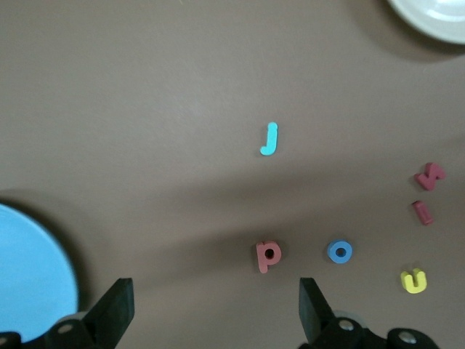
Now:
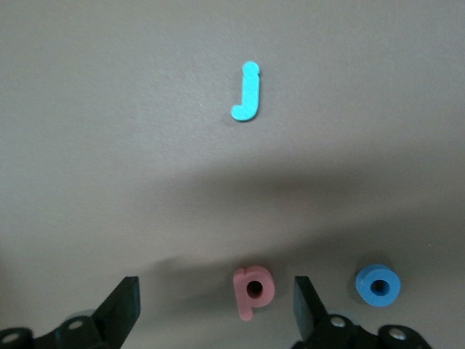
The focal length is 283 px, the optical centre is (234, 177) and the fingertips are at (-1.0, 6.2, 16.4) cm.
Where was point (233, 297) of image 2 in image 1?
[254, 258]
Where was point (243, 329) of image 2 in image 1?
[261, 278]
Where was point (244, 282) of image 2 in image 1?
[263, 249]
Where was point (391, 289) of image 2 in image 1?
[347, 253]
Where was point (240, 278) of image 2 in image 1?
[261, 247]
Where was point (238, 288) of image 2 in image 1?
[259, 253]
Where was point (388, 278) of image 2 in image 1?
[345, 247]
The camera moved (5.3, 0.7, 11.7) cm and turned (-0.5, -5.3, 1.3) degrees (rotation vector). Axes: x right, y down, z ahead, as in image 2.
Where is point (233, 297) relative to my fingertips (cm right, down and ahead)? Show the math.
Match in image 1: (254, 258)
Lens distortion: small
Without the rotation = (254, 258) rotated by (0.5, 5.3, -1.3) degrees = (282, 255)
Disparity in x = 282 − 233 = 49 px
Pixels from centre = 282 − 234 = 48 px
Depth = (focal length × move right − pixels from centre × move ahead) ÷ disparity = (283 × 5.3 − 48 × 11.7) ÷ 49 = (1499.9 − 561.6) ÷ 49 = 938.3 ÷ 49 = 19.1 cm
Right of the camera = (x − centre x) × depth ÷ focal length = (233 − 234) × 19.1 ÷ 283 = -0.1 cm
Down from the camera = (y − centre y) × depth ÷ focal length = (297 − 177) × 19.1 ÷ 283 = 8.1 cm
From the fingertips = (right, down, depth) − fingertips = (-0.1, 8.1, 19.1) − (-1.0, 6.2, 16.4) = (0.9, 1.9, 2.7) cm
Between the fingers? no
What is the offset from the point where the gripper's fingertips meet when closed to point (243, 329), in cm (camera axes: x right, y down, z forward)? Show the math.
Match in image 1: (261, 278)
Lens distortion: small
Without the rotation = (261, 278) rotated by (0.5, 5.3, -1.3) degrees = (290, 276)
Disparity in y = 276 − 329 = -53 px
Pixels from centre = 276 − 177 = 99 px
Depth = (focal length × move down − pixels from centre × move ahead) ÷ disparity = (283 × 0.7 − 99 × 11.7) ÷ (-53) = (198.1 − 1158.3) ÷ (-53) = -960.2 ÷ (-53) = 18.1 cm
Right of the camera = (x − centre x) × depth ÷ focal length = (243 − 234) × 18.1 ÷ 283 = 0.6 cm
Down from the camera = (y − centre y) × depth ÷ focal length = (329 − 177) × 18.1 ÷ 283 = 9.7 cm
From the fingertips = (right, down, depth) − fingertips = (0.6, 9.7, 18.1) − (-1.0, 6.2, 16.4) = (1.6, 3.5, 1.7) cm
Between the fingers? no
